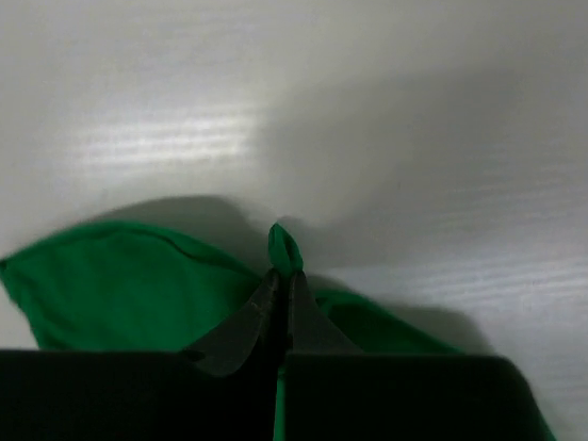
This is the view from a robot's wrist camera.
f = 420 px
> Give me the depth of the point at x=9, y=128. Reply in plain English.
Around 146 mm.
> Between the point at x=295, y=339 and the point at x=364, y=110, what's closest to the camera? Reply in plain English.
The point at x=295, y=339, by the look of it.
> What's the z-distance of the point at x=415, y=254 from the camera? Reply in plain English.
It's roughly 150 mm from the lens.
> If you stretched a string from the point at x=415, y=254 straight to the point at x=364, y=110, how long would it be? Reply in plain English.
54 mm
> Please tell me the depth of the point at x=22, y=195 as seen from the camera. Reply in plain English.
154 mm, roughly.
> Checking: how far is the point at x=207, y=296 from the point at x=295, y=339? Reply in plain English.
I get 68 mm.
